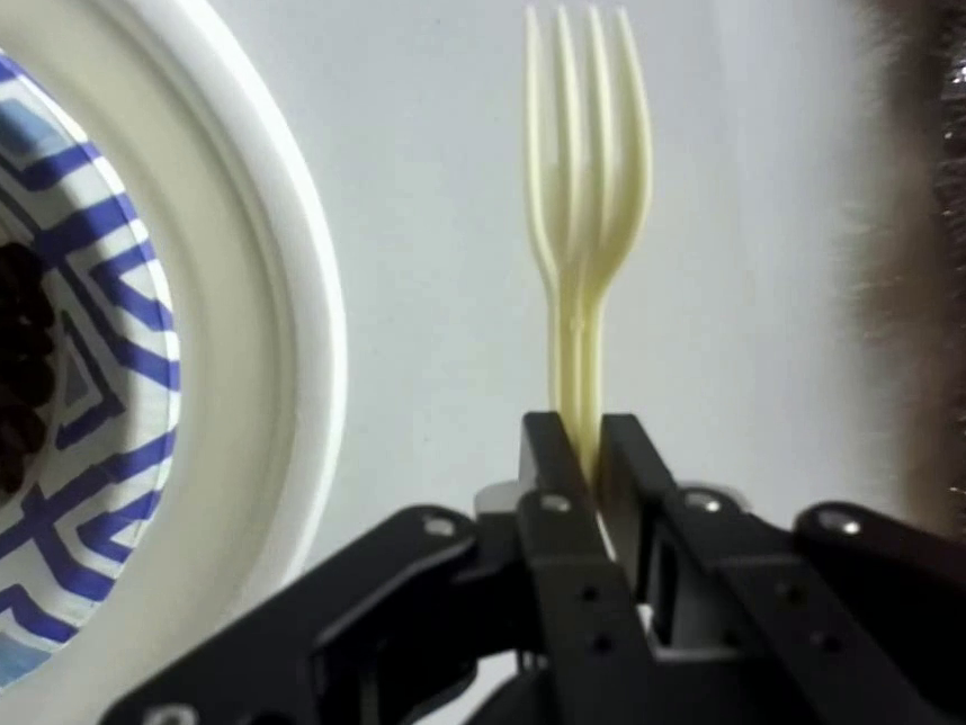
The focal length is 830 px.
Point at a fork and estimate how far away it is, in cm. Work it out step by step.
Position in the image: (583, 209)
Endpoints: (531, 242), (634, 242)
Size in pixels = 634 - 531 = 103 px
True size ≈ 2.2 cm
Depth = focal length * true size / size in pixels = 830 * 2.2 / 103 = 17.7 cm
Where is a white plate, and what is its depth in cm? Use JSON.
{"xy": [108, 27], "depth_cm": 16.6}
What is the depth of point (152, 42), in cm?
16.7
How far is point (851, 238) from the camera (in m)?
0.254
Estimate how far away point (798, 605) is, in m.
0.096
